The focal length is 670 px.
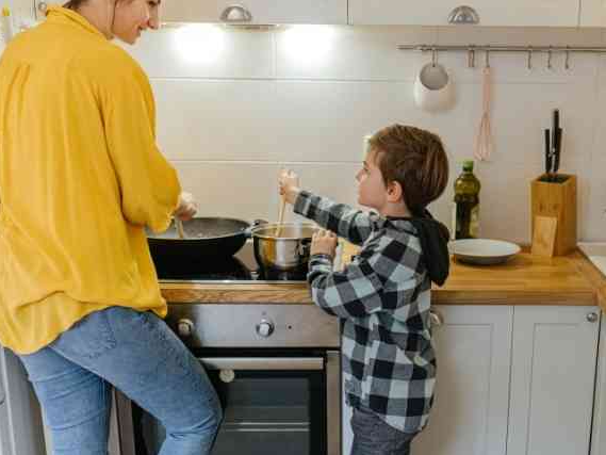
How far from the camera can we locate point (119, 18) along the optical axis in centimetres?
124

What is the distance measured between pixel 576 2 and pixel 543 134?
44 cm

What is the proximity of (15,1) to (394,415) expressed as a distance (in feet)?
4.12

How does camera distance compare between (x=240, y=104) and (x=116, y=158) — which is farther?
(x=240, y=104)

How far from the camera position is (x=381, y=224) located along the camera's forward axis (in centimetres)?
139

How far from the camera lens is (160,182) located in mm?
1285

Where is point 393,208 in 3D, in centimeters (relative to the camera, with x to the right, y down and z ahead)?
(18, -4, 139)

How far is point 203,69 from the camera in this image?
1.90m

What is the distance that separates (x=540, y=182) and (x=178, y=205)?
1007 mm

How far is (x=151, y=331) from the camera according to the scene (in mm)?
1313

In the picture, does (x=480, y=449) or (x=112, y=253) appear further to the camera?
(x=480, y=449)

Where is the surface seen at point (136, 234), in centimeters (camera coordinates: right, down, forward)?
(-34, 2, 135)

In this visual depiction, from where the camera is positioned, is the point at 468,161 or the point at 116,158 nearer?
the point at 116,158

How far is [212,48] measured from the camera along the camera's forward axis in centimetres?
188

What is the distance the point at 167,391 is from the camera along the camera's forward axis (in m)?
1.36

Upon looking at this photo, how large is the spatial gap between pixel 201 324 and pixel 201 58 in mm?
794

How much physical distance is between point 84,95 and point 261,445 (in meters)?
0.96

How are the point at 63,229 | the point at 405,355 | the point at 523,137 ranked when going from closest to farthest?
the point at 63,229 → the point at 405,355 → the point at 523,137

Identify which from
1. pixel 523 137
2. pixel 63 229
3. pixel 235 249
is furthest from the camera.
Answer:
pixel 523 137

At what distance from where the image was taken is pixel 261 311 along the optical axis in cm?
152

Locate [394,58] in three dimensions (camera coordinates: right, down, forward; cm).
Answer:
(26, -48, 191)

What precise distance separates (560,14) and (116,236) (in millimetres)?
1158

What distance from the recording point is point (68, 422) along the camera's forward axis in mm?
1400
